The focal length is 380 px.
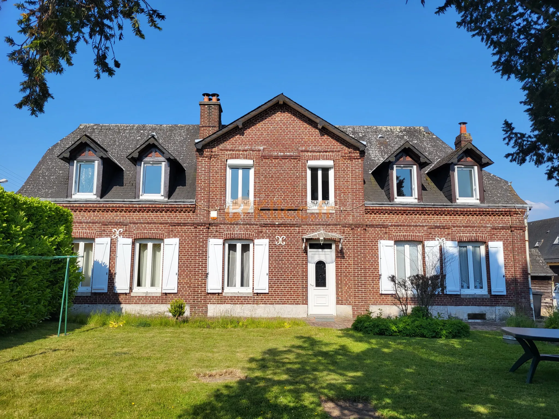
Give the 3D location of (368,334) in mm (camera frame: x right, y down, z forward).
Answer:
(2378, 3325, 10188)

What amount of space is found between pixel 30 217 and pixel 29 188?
17.6 ft

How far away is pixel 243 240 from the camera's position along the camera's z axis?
524 inches

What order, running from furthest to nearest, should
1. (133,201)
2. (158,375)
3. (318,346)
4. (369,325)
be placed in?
1. (133,201)
2. (369,325)
3. (318,346)
4. (158,375)

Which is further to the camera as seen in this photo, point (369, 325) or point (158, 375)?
point (369, 325)

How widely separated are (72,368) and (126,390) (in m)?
1.78

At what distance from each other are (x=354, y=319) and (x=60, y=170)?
1248 centimetres

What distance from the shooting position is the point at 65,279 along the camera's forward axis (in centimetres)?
946

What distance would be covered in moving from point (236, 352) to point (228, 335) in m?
2.03

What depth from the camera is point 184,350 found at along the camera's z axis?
7.99 m

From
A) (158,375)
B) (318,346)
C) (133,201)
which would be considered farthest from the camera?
(133,201)

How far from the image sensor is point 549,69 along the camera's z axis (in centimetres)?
694

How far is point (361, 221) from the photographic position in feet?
43.9

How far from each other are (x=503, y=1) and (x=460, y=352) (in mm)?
6845

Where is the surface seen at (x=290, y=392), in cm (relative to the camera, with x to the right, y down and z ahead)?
(15, 262, 548)

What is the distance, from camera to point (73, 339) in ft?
29.4

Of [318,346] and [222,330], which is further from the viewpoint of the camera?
[222,330]

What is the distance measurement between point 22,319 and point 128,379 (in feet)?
16.6

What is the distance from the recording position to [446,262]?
1348cm

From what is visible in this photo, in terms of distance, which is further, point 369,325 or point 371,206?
point 371,206

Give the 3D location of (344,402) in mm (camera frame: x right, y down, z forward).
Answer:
(877, 2608, 5164)

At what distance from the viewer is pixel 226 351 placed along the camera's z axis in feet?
26.5

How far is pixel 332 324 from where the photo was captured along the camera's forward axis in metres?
11.6
